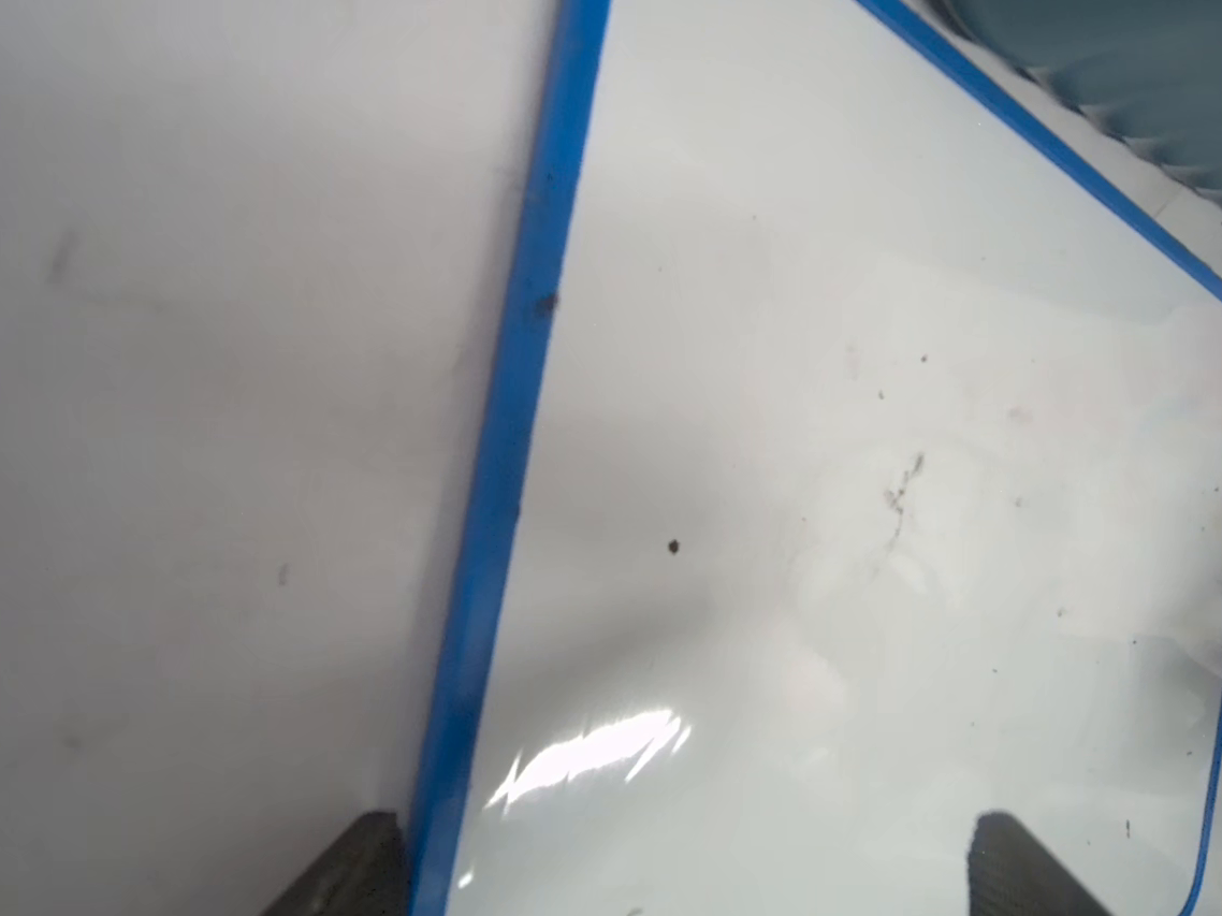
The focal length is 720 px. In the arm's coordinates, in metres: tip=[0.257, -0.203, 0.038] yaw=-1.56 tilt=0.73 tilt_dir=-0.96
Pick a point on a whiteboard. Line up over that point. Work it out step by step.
Whiteboard: at (881, 407)
Where the gripper would land: (598, 770)
Error right in the picture ≈ 0.063 m
Error up in the picture ≈ 0.054 m
Picture right, in the arm's axes = (cos(yaw), sin(yaw)) = (cos(-1.56), sin(-1.56)) = (0.011, -1.000)
Picture up, in the arm's axes = (-sin(yaw), cos(yaw)) = (1.000, 0.011)
Move = error right · picture right + error up · picture up = 0.063 · (0.011, -1.000) + 0.054 · (1.000, 0.011) = (0.055, -0.062) m
Target = tip + move = (0.257, -0.203) + (0.055, -0.062) = (0.312, -0.265) m
Length of the move = √(0.055² + (-0.062)²) = 0.083 m
Lined up already (within 0.02 m)? 0.083 ≥ 0.02, so no
